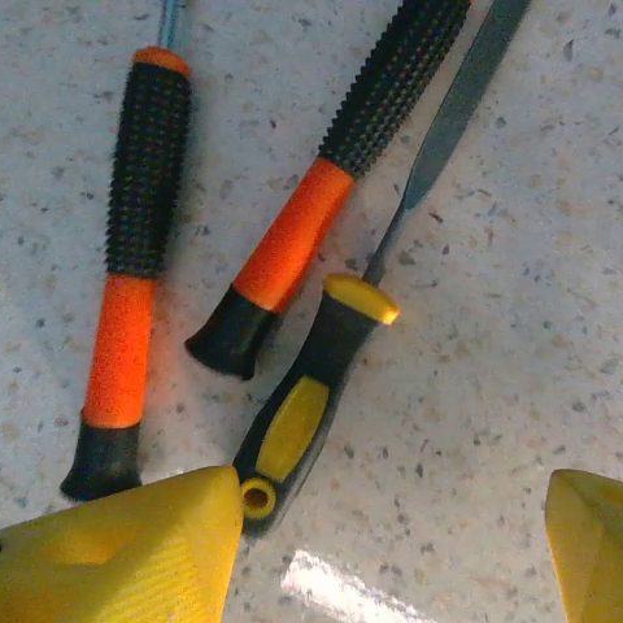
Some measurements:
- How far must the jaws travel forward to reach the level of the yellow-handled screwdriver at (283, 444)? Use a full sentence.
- The yellow-handled screwdriver at (283, 444) lies ahead of the gripper tips, along the gripper axis, by 1.2 centimetres.
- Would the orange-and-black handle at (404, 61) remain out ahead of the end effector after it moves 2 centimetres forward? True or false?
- True.
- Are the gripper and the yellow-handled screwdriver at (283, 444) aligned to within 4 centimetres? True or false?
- True.
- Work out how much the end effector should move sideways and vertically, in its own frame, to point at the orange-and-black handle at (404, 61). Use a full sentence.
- It's 0.2 centimetres right and 7.2 centimetres up in the gripper's frame.
